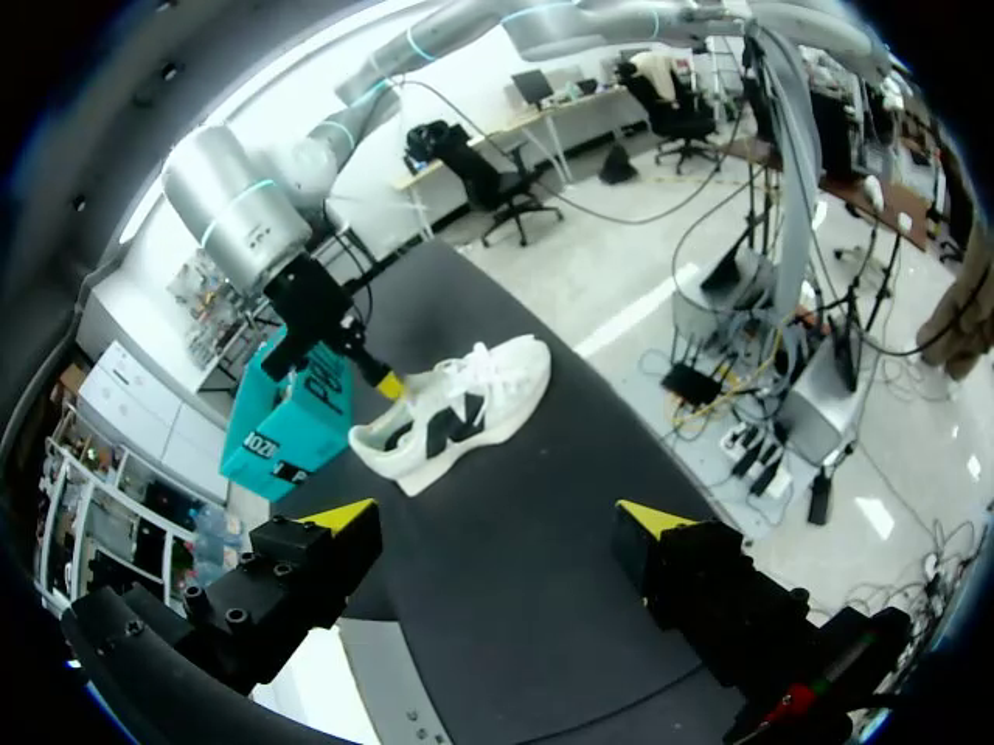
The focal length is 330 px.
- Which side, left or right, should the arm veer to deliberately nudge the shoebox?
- Left
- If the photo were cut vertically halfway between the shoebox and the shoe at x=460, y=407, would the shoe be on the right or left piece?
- Right
